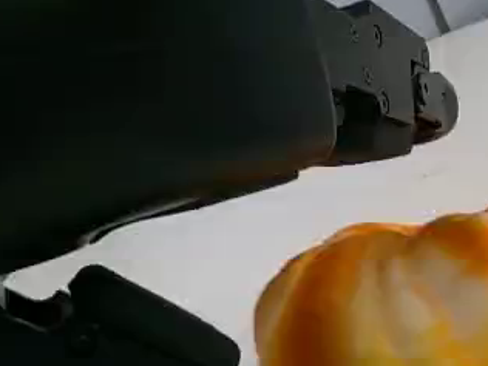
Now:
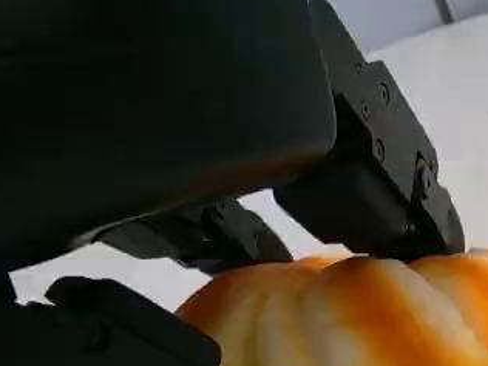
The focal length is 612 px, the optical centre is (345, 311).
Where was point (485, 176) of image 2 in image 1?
out of view
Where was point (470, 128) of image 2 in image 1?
out of view
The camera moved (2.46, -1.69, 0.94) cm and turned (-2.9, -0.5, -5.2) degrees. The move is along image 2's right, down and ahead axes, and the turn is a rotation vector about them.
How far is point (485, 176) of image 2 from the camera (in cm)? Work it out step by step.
Same point in image 1: out of view, so can't triangulate
Depth by eye: about 22.6 cm
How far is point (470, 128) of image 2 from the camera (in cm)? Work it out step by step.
Same point in image 1: out of view, so can't triangulate
Depth by eye: about 26.4 cm
